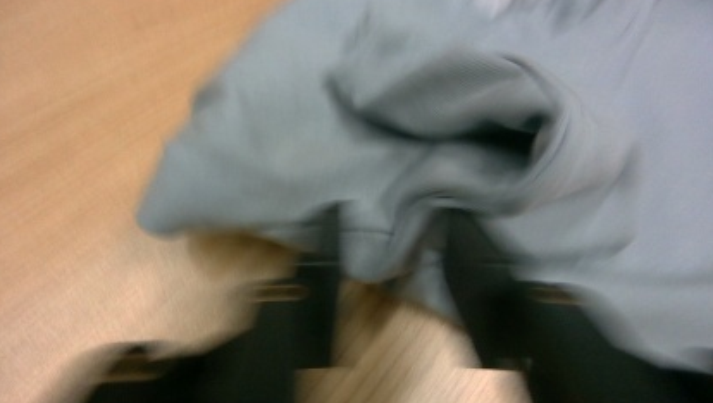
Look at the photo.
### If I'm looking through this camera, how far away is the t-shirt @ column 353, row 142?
Estimated at 0.119 metres.

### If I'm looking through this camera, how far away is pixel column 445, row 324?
Estimated at 0.113 metres.

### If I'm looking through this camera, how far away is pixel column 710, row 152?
Estimated at 0.170 metres.

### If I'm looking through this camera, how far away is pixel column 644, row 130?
Estimated at 0.171 metres.

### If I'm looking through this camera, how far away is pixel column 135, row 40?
Estimated at 0.155 metres.

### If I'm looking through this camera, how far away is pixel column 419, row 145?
Estimated at 0.124 metres.

